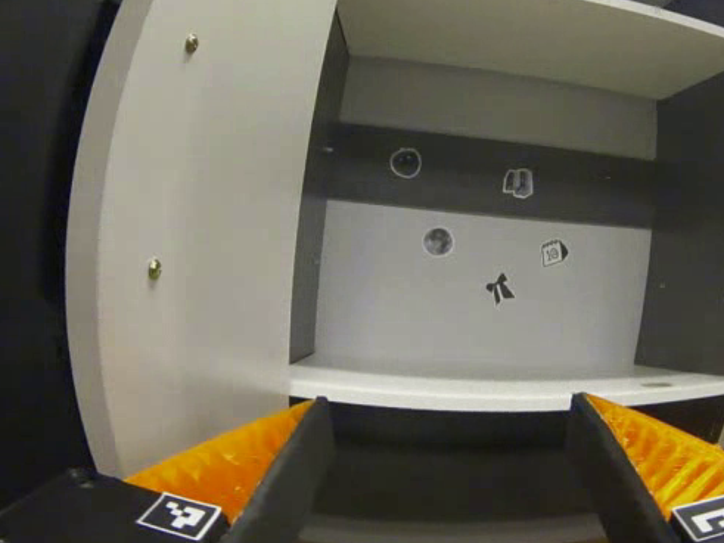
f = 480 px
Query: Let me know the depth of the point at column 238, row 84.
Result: about 209 mm
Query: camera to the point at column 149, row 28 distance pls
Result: about 125 mm
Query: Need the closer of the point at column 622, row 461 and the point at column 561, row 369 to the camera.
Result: the point at column 622, row 461
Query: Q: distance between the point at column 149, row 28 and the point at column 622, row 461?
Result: about 201 mm
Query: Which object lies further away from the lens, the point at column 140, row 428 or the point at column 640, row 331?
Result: the point at column 640, row 331
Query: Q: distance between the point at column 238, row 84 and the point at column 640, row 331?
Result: about 643 mm
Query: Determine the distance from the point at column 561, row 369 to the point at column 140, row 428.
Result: about 598 mm
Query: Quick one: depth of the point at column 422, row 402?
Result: about 375 mm
